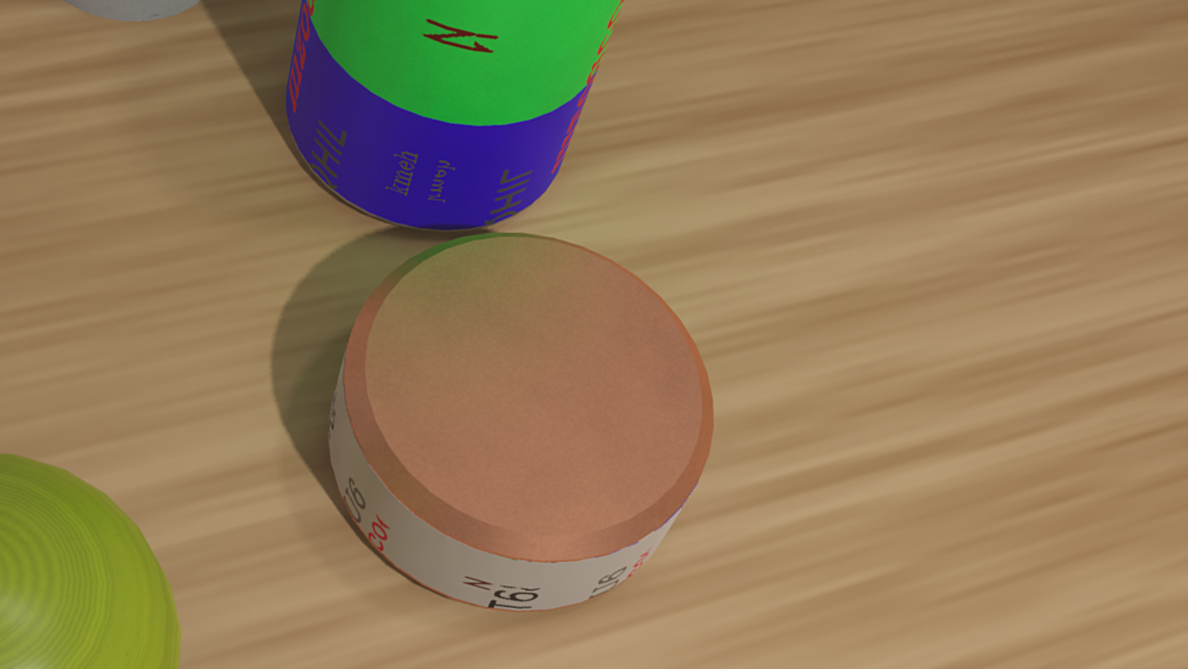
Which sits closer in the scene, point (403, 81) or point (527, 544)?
point (527, 544)

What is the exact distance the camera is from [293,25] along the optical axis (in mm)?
503

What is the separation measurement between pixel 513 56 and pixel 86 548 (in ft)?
0.48

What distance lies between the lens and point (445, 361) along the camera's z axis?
0.42 m

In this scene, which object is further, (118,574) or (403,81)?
(403,81)

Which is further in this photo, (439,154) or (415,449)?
(439,154)

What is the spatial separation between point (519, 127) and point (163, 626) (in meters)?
0.15

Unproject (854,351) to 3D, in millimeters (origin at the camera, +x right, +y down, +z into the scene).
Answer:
(68, 4, 491)

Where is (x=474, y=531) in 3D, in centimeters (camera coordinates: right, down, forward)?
(-2.5, 4.2, 39.9)

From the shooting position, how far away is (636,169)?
1.658 ft

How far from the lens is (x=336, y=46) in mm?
435

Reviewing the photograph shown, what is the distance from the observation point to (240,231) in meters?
0.46

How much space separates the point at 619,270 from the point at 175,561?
0.396ft

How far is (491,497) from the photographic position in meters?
0.40

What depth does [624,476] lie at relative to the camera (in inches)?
16.26

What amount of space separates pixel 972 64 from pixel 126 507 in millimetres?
283

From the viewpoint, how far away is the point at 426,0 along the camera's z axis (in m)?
0.41
